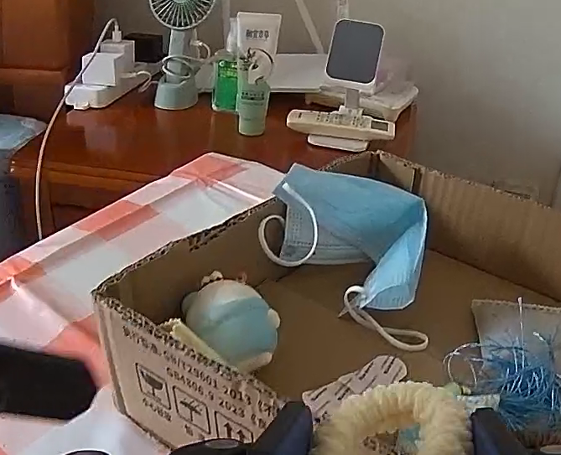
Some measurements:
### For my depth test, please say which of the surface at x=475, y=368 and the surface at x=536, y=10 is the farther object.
surface at x=536, y=10

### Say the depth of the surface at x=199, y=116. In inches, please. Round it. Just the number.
33

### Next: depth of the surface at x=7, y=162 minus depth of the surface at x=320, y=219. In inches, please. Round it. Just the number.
16

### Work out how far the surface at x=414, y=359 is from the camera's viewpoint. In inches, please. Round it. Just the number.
13

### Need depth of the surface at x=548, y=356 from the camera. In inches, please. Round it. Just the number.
12

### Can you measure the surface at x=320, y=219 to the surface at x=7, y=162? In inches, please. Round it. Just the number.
22

